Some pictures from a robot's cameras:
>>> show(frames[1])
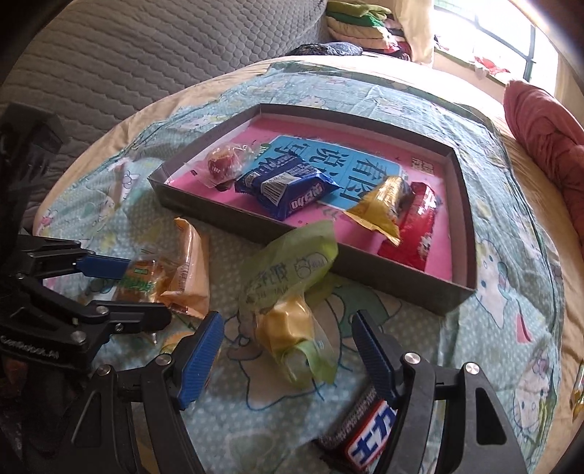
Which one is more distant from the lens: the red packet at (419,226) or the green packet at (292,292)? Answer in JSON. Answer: {"answer": "red packet"}
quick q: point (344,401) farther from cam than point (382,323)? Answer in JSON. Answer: {"answer": false}
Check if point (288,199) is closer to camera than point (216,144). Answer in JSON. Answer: {"answer": true}
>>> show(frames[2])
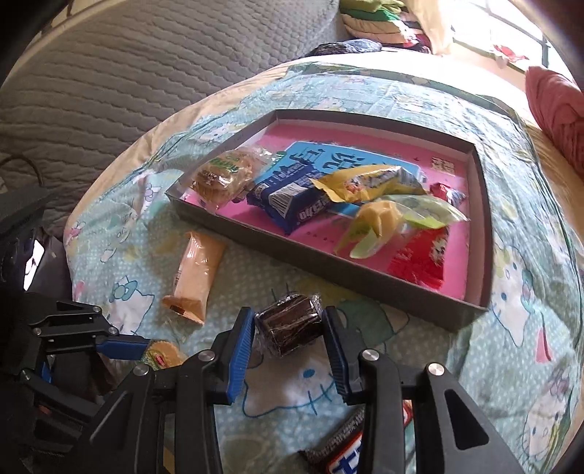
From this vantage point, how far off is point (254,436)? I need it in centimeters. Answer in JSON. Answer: {"answer_cm": 10.1}
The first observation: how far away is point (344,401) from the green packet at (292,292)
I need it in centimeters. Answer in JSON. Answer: {"answer_cm": 7.3}
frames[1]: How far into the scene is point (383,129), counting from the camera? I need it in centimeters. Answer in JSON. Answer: {"answer_cm": 25.1}
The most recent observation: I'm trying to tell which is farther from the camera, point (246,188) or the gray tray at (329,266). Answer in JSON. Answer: {"answer": "point (246,188)"}
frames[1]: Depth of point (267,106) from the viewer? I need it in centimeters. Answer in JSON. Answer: {"answer_cm": 29.7}
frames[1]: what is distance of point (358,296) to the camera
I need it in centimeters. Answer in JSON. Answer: {"answer_cm": 14.5}
